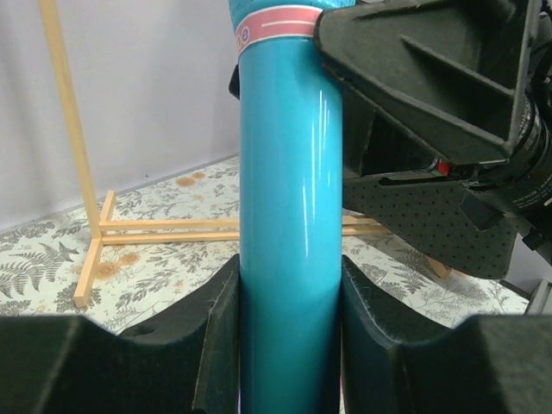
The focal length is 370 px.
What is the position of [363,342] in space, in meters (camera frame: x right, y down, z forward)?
(0.020, 0.030, 0.081)

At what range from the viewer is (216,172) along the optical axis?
0.883 m

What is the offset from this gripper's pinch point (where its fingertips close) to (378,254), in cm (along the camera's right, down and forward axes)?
(18.7, 6.9, 54.5)

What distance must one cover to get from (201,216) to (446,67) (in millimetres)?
647

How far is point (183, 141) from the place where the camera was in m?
0.850

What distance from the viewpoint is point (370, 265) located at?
26.24 inches

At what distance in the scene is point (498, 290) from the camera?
643 millimetres

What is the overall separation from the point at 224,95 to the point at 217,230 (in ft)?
1.173

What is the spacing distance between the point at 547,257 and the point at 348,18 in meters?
0.227

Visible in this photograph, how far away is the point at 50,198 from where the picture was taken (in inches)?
27.39

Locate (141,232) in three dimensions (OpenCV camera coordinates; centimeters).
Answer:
(-23.1, 4.4, 65.3)

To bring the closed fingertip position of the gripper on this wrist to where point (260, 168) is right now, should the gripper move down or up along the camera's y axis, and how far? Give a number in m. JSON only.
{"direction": "up", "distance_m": 0.032}

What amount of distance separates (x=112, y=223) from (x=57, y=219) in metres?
0.139

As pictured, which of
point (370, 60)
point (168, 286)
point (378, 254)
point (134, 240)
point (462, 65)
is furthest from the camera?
point (378, 254)

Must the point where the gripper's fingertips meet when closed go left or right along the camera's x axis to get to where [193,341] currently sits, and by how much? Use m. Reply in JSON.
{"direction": "left", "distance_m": 0.022}

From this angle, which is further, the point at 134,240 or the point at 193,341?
the point at 134,240

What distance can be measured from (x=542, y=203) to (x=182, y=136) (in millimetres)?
742

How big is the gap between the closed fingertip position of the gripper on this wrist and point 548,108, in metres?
0.171

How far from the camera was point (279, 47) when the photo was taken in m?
0.108

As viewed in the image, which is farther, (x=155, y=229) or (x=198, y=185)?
(x=198, y=185)

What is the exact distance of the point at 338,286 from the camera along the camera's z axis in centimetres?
11.3

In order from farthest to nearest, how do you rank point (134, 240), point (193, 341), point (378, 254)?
point (378, 254), point (134, 240), point (193, 341)

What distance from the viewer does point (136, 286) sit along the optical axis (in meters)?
0.571

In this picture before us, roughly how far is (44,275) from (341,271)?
1.932 ft

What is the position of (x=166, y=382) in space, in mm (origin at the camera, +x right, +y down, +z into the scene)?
(-15, 25, 52)

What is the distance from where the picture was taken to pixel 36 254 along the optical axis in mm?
607

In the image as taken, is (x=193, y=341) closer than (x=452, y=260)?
Yes
